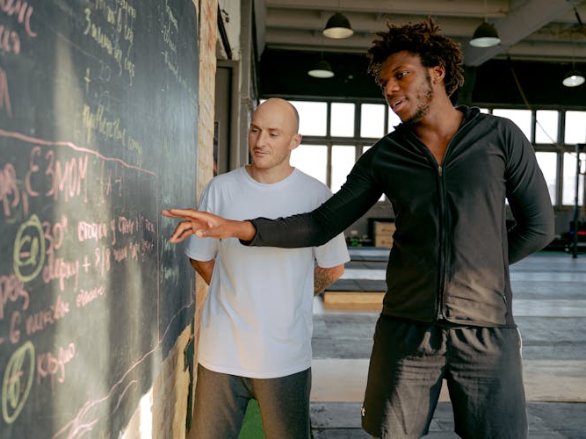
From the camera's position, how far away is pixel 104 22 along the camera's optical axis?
42.0 inches

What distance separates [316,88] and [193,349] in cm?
1133

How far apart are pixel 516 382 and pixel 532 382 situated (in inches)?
101

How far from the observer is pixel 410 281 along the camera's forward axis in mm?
1547

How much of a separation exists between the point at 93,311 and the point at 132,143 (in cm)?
44

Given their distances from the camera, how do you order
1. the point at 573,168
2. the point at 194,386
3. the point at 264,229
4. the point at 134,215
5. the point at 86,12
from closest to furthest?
the point at 86,12
the point at 134,215
the point at 264,229
the point at 194,386
the point at 573,168

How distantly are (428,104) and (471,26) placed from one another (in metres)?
10.6

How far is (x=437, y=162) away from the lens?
1.54 metres

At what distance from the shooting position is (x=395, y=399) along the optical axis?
151 centimetres

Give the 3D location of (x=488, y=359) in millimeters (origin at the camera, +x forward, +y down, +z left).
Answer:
(1466, 378, -529)

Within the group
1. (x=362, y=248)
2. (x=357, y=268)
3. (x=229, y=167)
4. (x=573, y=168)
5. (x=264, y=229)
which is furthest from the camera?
(x=573, y=168)

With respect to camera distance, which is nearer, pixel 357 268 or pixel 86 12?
pixel 86 12

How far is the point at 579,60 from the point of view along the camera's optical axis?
13.3 meters

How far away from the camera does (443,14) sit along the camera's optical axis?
9.93 meters

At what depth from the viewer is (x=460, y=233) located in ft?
4.89

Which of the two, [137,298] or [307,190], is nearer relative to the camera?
[137,298]

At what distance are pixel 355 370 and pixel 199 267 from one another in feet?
7.70

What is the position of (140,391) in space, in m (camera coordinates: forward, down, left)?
(1.41, 0.45, 0.40)

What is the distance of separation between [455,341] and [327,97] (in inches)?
480

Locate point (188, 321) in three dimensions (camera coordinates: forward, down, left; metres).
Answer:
(2.20, 0.42, 0.43)

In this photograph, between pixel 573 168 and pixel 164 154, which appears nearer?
pixel 164 154

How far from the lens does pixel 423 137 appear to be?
1.61 meters

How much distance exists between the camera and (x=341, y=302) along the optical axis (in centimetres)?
613
